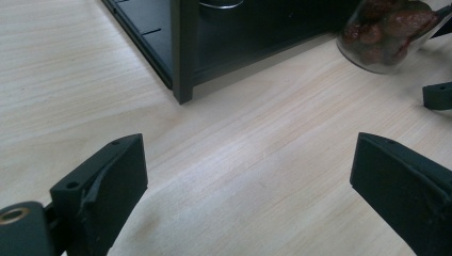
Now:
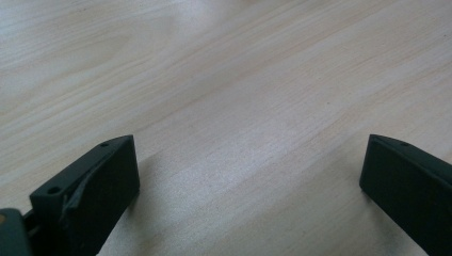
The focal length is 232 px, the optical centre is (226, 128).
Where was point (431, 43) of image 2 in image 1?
[341, 175]
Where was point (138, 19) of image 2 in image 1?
[43, 139]
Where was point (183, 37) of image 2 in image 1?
hidden
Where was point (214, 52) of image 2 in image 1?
hidden
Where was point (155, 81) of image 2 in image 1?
hidden
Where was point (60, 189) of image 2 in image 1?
on the gripper
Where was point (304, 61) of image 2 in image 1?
[222, 199]
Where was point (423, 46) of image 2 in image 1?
[335, 179]
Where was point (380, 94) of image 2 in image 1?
[293, 241]
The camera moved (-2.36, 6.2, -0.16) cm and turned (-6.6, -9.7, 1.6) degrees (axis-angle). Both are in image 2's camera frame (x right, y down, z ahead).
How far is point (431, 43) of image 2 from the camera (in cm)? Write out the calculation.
In image 1: (341, 175)
Lens distortion: small
Corrected for the turn = (341, 175) rotated by (6.6, 9.7, -1.6) degrees = (393, 147)
Disparity in y = 147 - 43 = 104 px
Pixels from centre = 147 - 128 = 19 px
Depth = (focal length * move down - pixels from centre * move ahead) / disparity = (232 * 6.2 - 19 * (-0.16)) / 104 = (1438.4 - (-3.04)) / 104 = 1441.44 / 104 = 13.9 cm
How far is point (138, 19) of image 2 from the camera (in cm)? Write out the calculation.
In image 1: (43, 139)
Lens distortion: small
Corrected for the turn = (43, 139) rotated by (6.6, 9.7, -1.6) degrees = (100, 116)
Disparity in y = 116 - 19 = 97 px
Pixels from centre = 116 - 128 = -12 px
Depth = (focal length * move down - pixels from centre * move ahead) / disparity = (232 * 6.2 - (-12) * (-0.16)) / 97 = (1438.4 - 1.92) / 97 = 1436.48 / 97 = 14.8 cm
